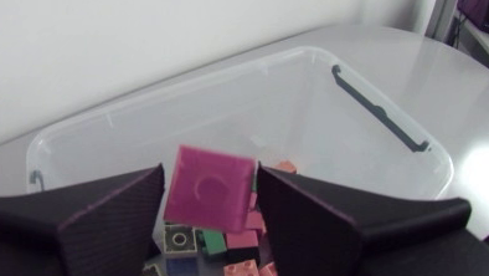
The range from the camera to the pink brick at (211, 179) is 9 cm.
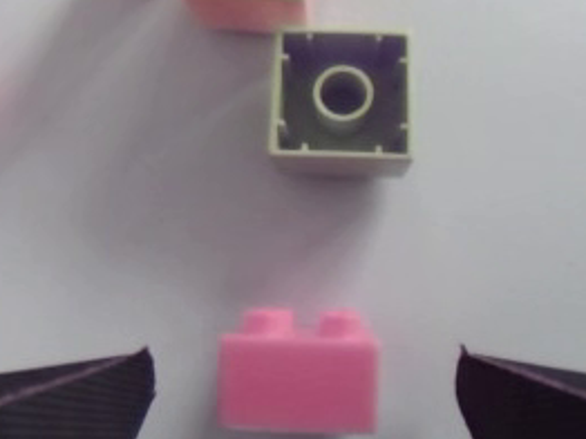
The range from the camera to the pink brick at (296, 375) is 10 cm.
